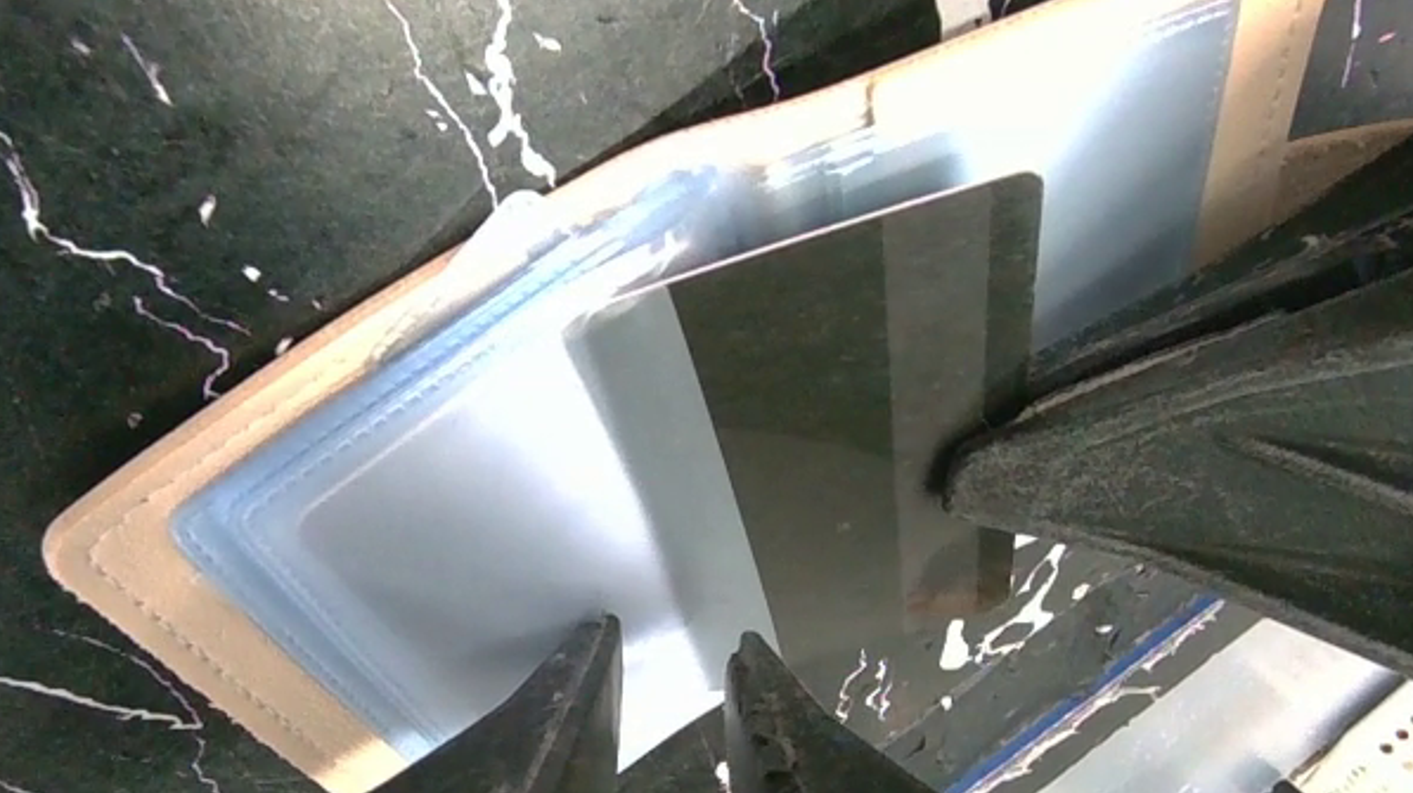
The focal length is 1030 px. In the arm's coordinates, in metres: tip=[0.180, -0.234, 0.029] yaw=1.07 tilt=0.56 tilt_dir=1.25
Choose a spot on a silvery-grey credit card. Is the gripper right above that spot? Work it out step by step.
Silvery-grey credit card: at (855, 387)
Spot straight below the gripper: (651, 620)
Gap right in the picture ≈ 0.026 m
Gap up in the picture ≈ 0.038 m
Picture right, in the arm's axes = (cos(yaw), sin(yaw)) = (cos(1.07), sin(1.07)) = (0.480, 0.877)
Picture up, in the arm's axes = (-sin(yaw), cos(yaw)) = (-0.877, 0.480)
Move = gap right * picture right + gap up * picture up = 0.026 * (0.480, 0.877) + 0.038 * (-0.877, 0.480) = (-0.021, 0.041) m
New position = tip + move = (0.180, -0.234) + (-0.021, 0.041) = (0.159, -0.193) m
Length of the move = sqrt((-0.021)^2 + 0.041^2) = 0.046 m
Lined up (within 0.02 m)? 0.046 >= 0.02, so no
